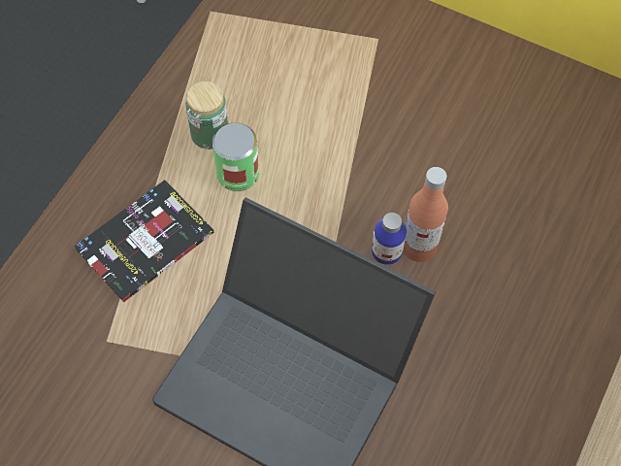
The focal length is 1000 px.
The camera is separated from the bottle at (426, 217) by 1.54 meters.
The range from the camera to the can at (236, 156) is 1.63 meters.
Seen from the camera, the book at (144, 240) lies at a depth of 1.67 meters.
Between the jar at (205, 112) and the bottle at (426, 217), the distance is 0.42 meters.
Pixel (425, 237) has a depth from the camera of 1.59 meters.
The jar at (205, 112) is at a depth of 1.67 meters.
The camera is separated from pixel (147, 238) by 1.67 meters.
